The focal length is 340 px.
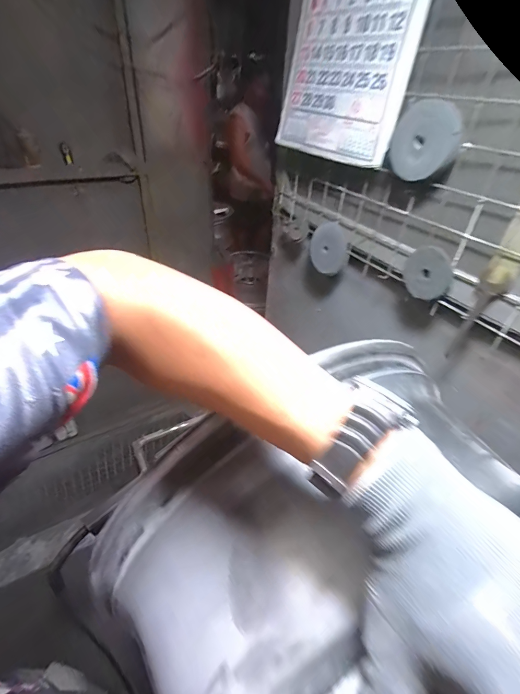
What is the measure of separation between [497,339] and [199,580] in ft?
1.68

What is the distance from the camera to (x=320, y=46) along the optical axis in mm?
599

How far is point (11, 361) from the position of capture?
0.16 meters

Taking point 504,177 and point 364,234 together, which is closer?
point 504,177

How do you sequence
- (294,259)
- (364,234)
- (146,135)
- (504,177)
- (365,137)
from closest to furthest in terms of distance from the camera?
(504,177)
(365,137)
(364,234)
(294,259)
(146,135)

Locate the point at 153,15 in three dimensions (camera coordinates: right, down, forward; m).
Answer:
(-0.299, -0.933, 0.953)

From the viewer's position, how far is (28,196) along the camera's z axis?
1.07 meters

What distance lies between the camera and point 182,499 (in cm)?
29.8

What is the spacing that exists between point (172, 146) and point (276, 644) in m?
1.36

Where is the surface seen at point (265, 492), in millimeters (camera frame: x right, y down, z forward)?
(5, 123, 288)

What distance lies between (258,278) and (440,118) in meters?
1.41

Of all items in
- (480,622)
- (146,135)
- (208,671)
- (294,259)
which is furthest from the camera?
(146,135)

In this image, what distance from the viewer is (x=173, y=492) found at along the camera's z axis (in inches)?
11.92

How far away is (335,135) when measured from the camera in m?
0.61

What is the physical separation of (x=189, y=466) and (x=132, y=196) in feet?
3.98

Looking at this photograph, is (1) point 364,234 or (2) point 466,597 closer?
(2) point 466,597

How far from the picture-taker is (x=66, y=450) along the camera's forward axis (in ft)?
4.91

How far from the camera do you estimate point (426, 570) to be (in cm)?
16.7

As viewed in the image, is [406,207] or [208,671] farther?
[406,207]

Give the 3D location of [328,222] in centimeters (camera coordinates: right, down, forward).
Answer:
(14.7, -26.7, 72.9)

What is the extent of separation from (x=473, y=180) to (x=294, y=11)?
506 mm

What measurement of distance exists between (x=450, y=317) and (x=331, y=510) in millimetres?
467

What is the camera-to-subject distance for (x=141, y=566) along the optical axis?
30.7 cm
